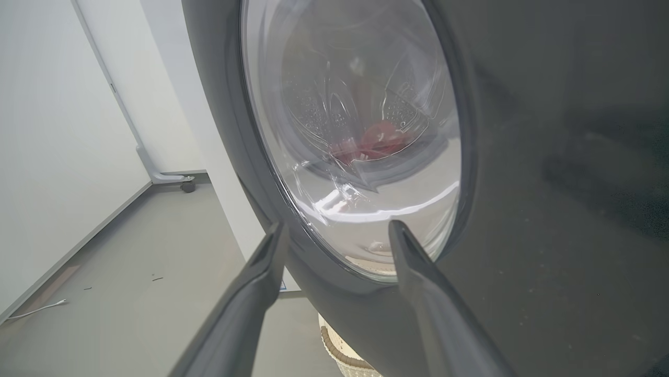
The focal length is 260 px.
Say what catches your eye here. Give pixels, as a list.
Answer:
- white cable (37, 309)

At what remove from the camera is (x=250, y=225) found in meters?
0.49

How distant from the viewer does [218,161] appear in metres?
0.41

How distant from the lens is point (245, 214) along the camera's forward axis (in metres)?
0.47
